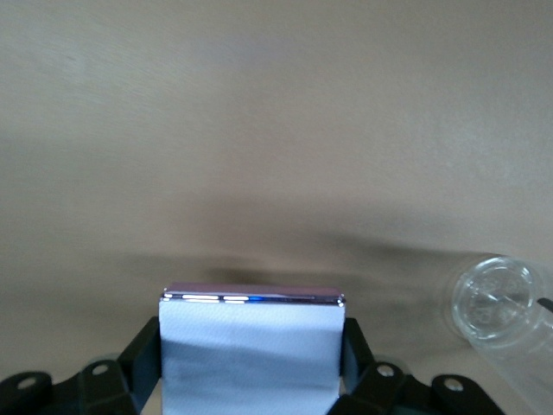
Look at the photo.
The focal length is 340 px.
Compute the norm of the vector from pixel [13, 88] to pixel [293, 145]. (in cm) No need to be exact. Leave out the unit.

15

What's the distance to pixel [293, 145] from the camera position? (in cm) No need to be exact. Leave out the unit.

19

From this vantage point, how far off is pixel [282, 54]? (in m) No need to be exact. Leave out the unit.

0.18

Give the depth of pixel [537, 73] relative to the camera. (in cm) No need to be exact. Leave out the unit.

20

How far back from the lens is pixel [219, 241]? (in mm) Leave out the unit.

194

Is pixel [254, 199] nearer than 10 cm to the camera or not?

no

